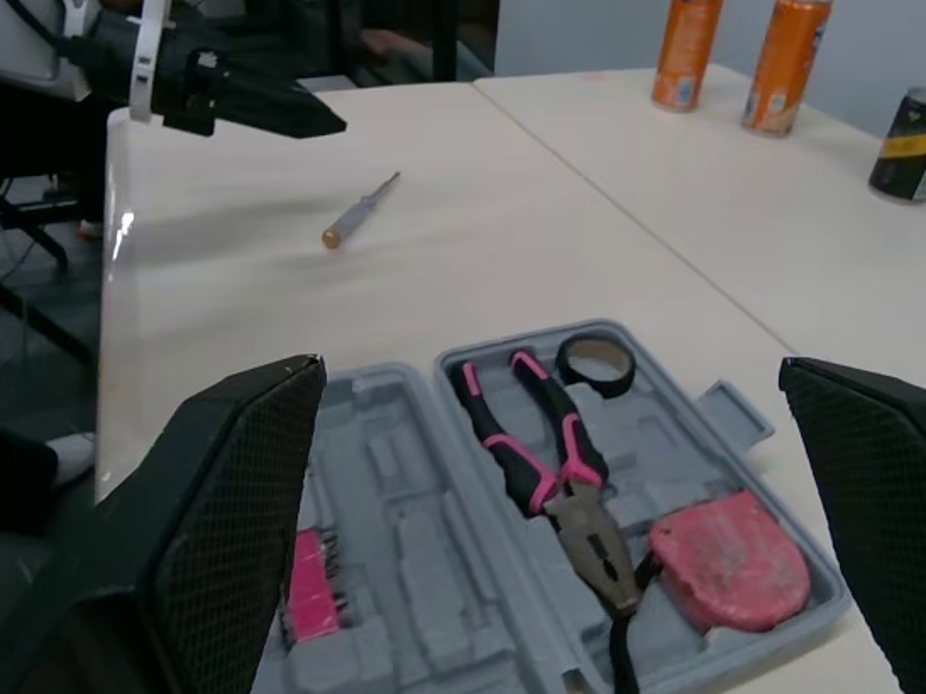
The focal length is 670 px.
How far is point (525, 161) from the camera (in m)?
0.619
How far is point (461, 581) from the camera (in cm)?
26.3
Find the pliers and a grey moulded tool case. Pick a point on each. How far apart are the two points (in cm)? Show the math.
Pliers: pixel (566, 496), depth ≈ 29.3 cm
Grey moulded tool case: pixel (469, 620), depth ≈ 25.0 cm
Offset across the image ≈ 5.4 cm
Depth offset = 29.3 - 25.0 = 4.3 cm
Straight-line distance = √(offset across the image² + depth offset²) = √(5.4² + 4.3²) = 6.9 cm
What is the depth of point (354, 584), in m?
0.253
